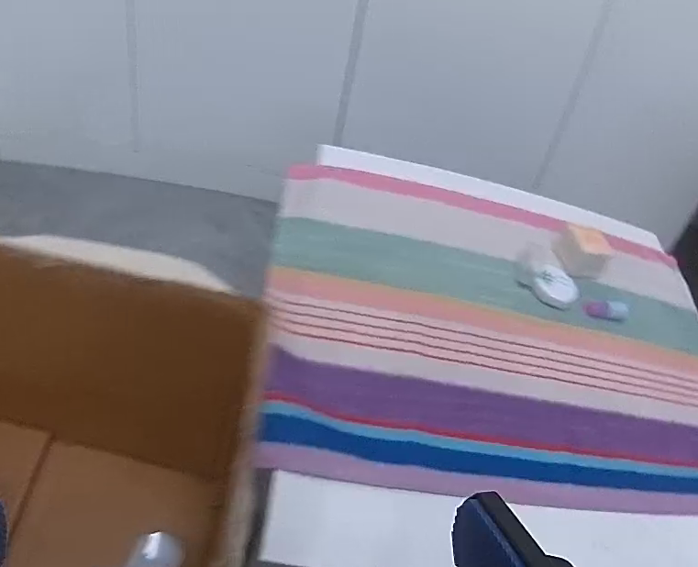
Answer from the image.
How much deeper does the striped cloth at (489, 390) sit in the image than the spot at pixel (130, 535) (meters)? 0.136 m
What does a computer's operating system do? It manages the computer's hardware and lets other programs run on it.
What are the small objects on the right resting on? A striped cloth on a white table
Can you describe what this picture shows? A few small objects, including a pale orange block and a round white item, sit on a colourful striped cloth over a white surface, with an open brown box at the left.
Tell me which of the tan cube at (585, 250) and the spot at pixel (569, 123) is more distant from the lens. the spot at pixel (569, 123)
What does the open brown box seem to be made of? Cardboard
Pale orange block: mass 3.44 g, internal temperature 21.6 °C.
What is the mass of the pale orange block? The pale orange block has a mass of 3.44 g.
